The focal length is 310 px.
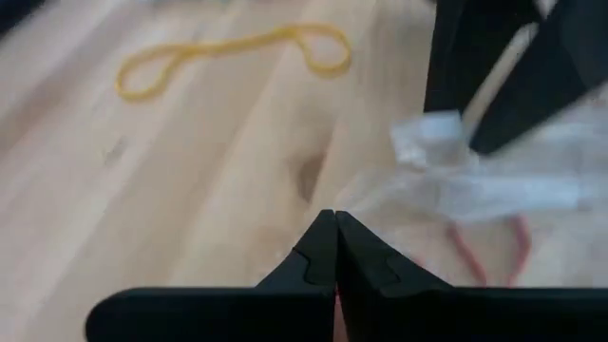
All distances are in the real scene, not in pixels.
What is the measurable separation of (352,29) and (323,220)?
0.147 m

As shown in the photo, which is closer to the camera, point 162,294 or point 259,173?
point 162,294

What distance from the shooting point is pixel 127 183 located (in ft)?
0.466

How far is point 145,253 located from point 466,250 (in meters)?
0.130

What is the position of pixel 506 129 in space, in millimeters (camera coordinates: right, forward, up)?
(64, 97, 14)

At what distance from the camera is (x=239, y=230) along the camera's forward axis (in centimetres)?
12.9

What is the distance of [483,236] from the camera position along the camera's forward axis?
0.411 feet

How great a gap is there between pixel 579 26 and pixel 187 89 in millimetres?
167

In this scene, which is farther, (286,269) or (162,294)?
(286,269)

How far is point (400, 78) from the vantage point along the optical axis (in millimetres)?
172

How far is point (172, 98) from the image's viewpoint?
0.170m

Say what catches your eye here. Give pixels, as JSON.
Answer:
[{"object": "clear bag", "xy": [381, 194]}]

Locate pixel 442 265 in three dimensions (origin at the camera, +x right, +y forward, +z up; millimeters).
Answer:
(53, 119, -36)

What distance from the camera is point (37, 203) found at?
138mm

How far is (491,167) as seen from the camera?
136mm

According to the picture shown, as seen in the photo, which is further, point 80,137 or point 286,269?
point 80,137

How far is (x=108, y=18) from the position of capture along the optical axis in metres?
0.211

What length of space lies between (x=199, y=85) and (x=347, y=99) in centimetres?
8.4
